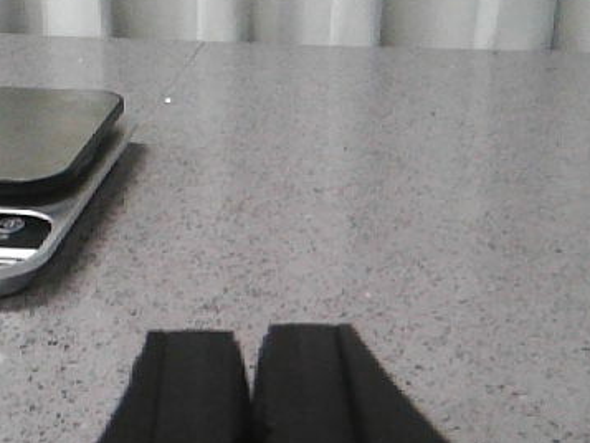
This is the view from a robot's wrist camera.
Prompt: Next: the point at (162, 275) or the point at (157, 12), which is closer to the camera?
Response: the point at (162, 275)

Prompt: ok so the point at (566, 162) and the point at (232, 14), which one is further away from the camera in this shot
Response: the point at (232, 14)

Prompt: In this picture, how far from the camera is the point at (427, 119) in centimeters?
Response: 57.6 centimeters

